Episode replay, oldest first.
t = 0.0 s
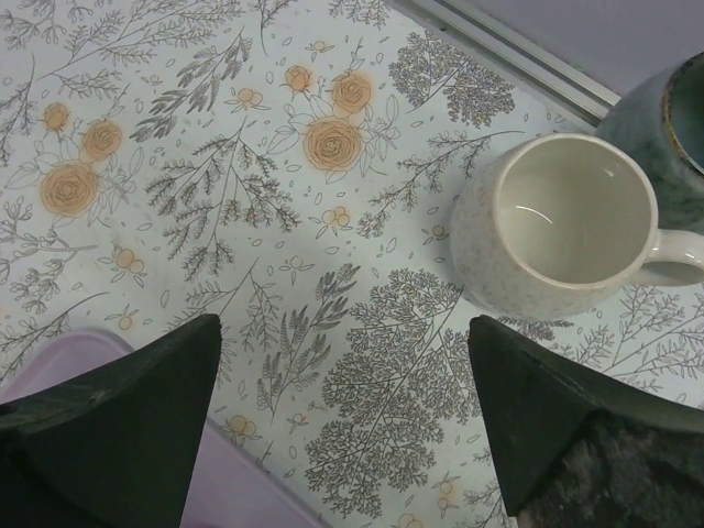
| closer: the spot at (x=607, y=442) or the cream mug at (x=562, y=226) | The spot at (x=607, y=442). |
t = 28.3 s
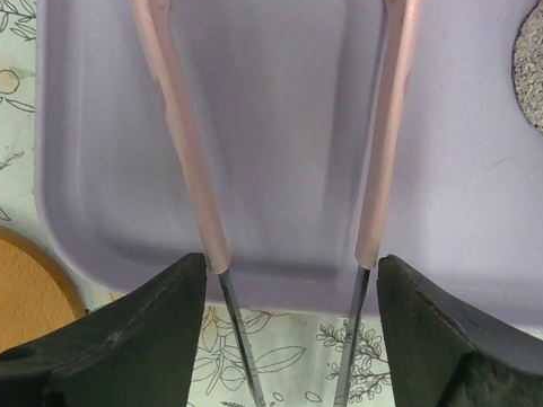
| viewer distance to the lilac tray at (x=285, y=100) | 16.3 cm. |
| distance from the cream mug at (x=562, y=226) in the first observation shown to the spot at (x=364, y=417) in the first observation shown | 16.7 cm. |
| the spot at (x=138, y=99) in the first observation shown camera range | 33.3 cm. |
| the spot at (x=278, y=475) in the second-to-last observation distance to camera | 28.0 cm. |
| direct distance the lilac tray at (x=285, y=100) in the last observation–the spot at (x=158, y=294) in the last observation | 8.3 cm. |
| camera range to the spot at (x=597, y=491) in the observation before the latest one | 7.4 cm. |
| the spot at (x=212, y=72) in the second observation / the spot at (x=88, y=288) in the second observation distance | 8.8 cm. |
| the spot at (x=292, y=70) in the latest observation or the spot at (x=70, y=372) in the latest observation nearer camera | The spot at (x=70, y=372) in the latest observation. |
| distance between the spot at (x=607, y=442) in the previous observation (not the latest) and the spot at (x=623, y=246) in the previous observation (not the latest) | 19.7 cm. |
